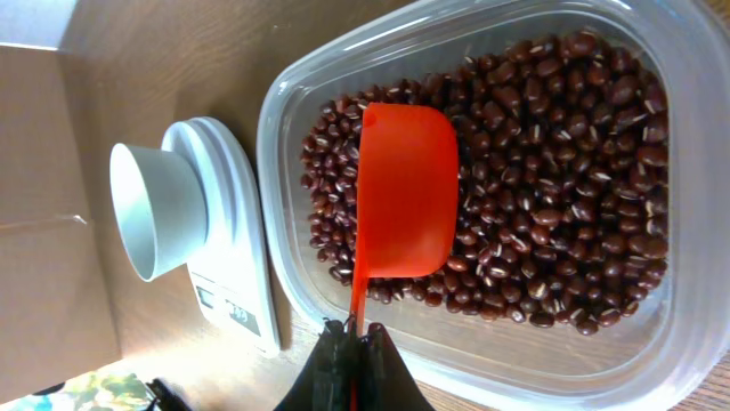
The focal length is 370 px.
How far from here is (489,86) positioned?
0.123m

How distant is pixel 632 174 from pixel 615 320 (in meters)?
0.044

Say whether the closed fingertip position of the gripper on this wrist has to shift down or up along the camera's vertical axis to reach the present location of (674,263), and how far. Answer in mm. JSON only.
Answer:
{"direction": "up", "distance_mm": 23}

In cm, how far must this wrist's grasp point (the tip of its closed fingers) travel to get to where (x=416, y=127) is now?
6.6

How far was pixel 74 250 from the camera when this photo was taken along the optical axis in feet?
3.107

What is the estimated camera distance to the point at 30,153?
2.907 ft

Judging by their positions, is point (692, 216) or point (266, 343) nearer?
point (692, 216)

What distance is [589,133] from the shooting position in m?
0.107

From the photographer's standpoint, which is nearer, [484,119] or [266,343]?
[484,119]

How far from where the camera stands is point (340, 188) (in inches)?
6.58

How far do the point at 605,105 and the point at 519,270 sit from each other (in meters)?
0.058

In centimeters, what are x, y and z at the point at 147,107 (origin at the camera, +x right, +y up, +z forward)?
(-29.5, 13.3, 50.6)

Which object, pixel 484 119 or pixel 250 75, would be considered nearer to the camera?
pixel 484 119

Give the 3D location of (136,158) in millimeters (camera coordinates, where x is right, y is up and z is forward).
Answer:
(-174, 36, 284)

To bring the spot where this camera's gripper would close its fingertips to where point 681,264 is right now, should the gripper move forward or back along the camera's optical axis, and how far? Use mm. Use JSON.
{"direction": "back", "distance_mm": 21}

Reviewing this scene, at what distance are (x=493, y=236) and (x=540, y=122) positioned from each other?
4.2cm

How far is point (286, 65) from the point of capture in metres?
0.273

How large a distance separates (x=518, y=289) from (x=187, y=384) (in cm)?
62.5

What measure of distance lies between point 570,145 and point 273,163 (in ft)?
0.398

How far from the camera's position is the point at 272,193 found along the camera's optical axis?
17.6 cm

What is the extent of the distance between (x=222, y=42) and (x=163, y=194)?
0.150m

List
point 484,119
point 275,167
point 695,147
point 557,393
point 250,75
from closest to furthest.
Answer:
point 695,147 < point 557,393 < point 484,119 < point 275,167 < point 250,75

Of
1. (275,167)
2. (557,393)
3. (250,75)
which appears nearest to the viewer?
(557,393)

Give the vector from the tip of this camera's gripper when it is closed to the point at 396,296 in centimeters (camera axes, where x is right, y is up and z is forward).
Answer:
(1.5, -0.5, 6.7)

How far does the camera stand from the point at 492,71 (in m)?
0.121

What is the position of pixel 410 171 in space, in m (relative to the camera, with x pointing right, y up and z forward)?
(0.014, 0.010, 0.111)

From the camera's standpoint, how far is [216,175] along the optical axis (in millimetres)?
300
